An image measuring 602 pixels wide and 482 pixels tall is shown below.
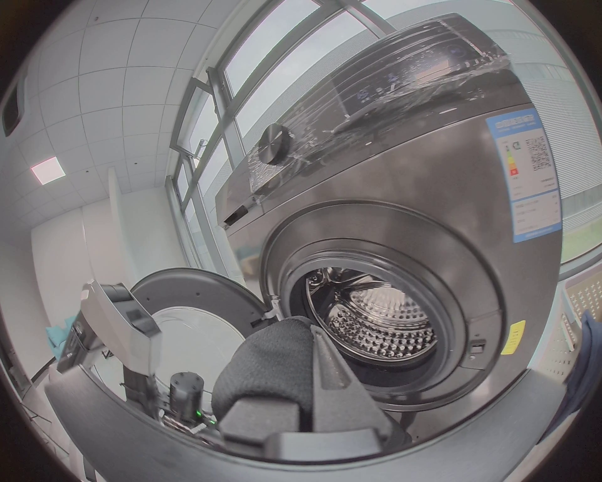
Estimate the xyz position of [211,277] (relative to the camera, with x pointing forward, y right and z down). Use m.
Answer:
(0.323, -0.196, 0.081)

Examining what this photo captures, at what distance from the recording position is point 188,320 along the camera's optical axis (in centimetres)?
28.9

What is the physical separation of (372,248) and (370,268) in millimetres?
24

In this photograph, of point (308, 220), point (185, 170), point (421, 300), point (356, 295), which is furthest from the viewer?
point (185, 170)

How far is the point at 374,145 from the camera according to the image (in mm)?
136

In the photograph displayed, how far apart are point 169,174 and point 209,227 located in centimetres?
210.7

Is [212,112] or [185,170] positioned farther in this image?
[185,170]

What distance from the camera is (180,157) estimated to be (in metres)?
2.597

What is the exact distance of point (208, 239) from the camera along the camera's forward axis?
250.7 cm

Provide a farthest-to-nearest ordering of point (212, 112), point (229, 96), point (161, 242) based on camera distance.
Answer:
point (161, 242), point (212, 112), point (229, 96)

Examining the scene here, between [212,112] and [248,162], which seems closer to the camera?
[248,162]

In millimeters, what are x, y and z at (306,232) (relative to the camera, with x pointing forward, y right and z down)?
(241, 6, -12)

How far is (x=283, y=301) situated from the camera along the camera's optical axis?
13.22 inches

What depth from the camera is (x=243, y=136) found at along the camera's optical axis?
1387 millimetres

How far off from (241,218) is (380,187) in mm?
274

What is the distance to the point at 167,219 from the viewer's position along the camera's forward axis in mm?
3036

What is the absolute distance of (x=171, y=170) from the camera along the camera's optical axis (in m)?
2.883

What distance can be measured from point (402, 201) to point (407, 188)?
0.013 m

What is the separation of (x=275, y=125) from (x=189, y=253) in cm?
391.4

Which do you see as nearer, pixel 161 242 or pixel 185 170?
pixel 185 170

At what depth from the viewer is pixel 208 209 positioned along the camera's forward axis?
2373mm

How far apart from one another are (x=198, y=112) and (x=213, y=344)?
2810 mm

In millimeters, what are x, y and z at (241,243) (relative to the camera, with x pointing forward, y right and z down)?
(371, -143, 8)
